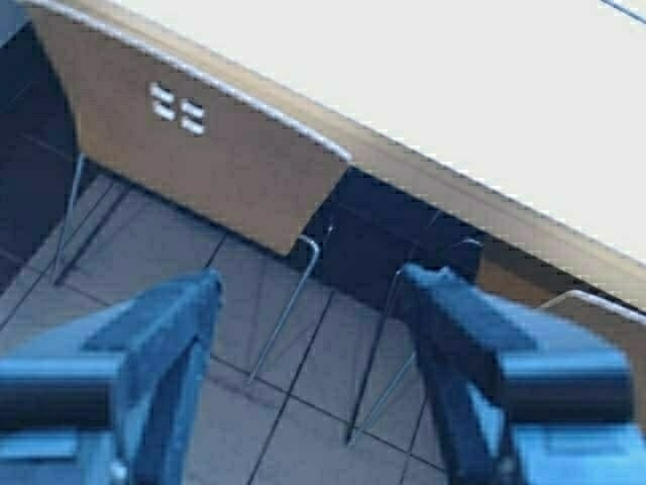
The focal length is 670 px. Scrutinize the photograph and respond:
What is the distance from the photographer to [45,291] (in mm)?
1277

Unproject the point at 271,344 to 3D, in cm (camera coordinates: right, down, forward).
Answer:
(-9.7, 16.0, 128.6)

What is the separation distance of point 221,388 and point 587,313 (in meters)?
0.772

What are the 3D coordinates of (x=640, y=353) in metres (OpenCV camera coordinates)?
(0.353, 0.102, 0.740)

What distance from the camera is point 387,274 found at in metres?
1.505

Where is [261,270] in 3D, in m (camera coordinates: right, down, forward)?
(-0.127, 0.020, 1.421)

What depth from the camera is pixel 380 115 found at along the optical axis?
0.815 meters

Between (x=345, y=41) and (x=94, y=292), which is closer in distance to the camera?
(x=345, y=41)

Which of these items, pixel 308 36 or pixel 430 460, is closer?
pixel 308 36

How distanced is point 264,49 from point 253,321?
67.1 centimetres

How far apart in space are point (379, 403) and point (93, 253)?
2.088 ft

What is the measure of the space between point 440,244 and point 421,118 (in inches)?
29.38

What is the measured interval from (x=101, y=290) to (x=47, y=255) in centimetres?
12.5

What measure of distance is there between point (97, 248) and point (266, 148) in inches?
27.46

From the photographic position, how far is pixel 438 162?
0.807 m

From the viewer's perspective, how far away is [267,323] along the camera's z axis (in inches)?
54.17

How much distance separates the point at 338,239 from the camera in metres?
1.503

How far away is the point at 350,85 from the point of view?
82.4cm

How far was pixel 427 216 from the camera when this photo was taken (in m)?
1.552

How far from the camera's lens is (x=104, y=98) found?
79.9 cm

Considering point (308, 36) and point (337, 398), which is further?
point (337, 398)
